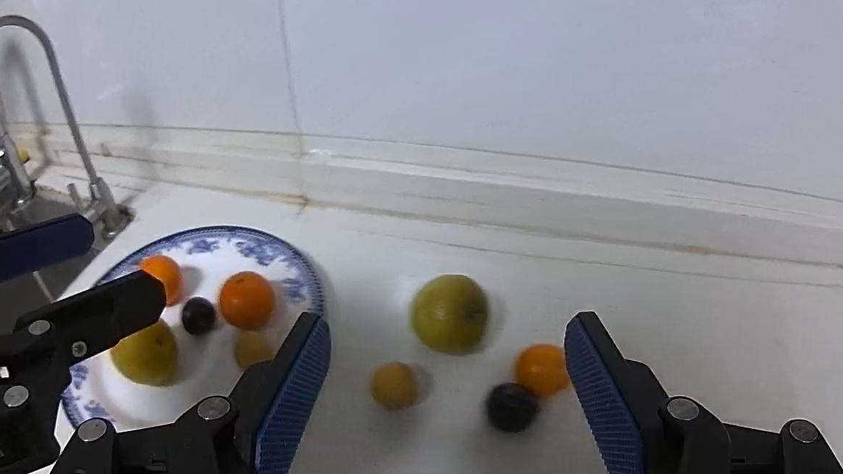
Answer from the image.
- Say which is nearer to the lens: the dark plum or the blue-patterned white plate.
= dark plum
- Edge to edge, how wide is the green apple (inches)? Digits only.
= 1.9
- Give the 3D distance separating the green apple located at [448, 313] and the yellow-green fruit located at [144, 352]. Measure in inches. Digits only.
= 7.4
